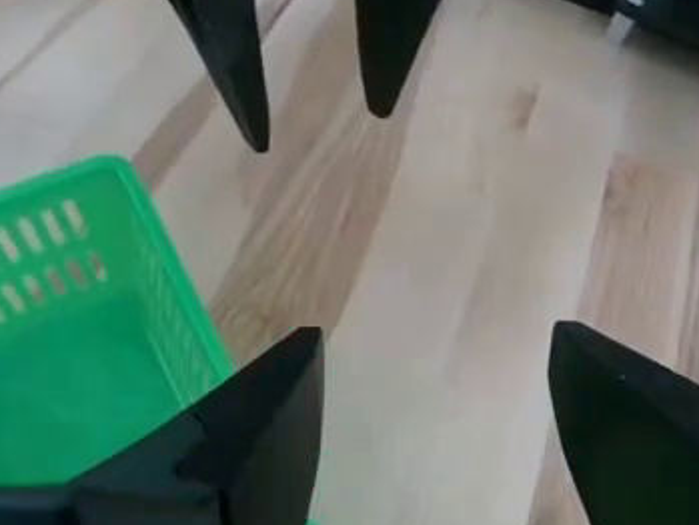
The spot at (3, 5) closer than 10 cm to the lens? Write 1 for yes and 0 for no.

0

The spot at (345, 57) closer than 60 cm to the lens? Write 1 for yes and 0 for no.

1

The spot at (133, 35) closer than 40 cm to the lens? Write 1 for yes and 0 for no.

1

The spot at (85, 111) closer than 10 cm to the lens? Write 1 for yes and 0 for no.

0

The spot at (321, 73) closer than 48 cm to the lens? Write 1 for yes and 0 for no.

1

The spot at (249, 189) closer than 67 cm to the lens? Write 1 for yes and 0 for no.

1

